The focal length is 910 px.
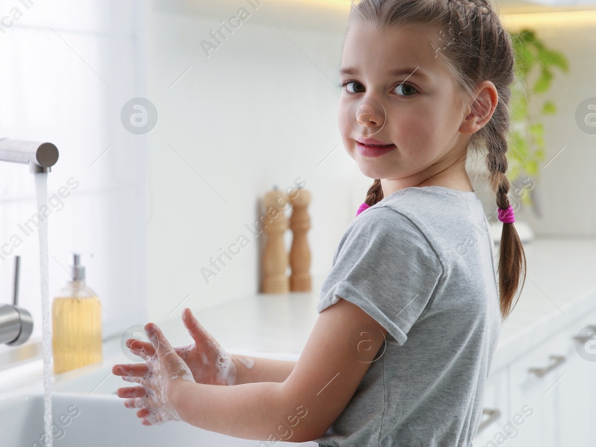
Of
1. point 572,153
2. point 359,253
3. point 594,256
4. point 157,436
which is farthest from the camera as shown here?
point 572,153

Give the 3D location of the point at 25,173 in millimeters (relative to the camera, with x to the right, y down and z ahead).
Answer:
(-417, -77, 1367)

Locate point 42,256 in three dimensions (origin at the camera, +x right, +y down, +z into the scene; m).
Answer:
(-0.31, 0.04, 1.07)

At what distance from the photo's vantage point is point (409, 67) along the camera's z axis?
84 centimetres

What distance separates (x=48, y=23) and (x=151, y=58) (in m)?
0.24

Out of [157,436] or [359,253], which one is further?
[157,436]

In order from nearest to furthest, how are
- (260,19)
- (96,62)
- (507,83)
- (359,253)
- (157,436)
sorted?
1. (359,253)
2. (507,83)
3. (157,436)
4. (96,62)
5. (260,19)

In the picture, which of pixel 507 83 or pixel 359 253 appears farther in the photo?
pixel 507 83

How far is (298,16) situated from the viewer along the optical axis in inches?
82.8

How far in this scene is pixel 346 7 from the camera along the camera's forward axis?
2282mm

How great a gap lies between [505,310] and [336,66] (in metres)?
1.36

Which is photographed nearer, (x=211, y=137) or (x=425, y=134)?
(x=425, y=134)

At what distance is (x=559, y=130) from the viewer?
3120 millimetres

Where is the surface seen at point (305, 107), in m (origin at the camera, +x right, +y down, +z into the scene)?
(0.02, -0.28, 2.17)

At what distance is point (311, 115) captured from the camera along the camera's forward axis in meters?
2.20

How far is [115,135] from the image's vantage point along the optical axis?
1.59m

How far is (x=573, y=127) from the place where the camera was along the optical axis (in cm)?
310

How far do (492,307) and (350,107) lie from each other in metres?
0.24

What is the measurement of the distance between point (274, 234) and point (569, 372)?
0.69 meters

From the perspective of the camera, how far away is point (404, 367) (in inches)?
31.9

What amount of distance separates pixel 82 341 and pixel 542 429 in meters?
0.97

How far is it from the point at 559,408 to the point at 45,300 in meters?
1.22

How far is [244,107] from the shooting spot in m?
1.92
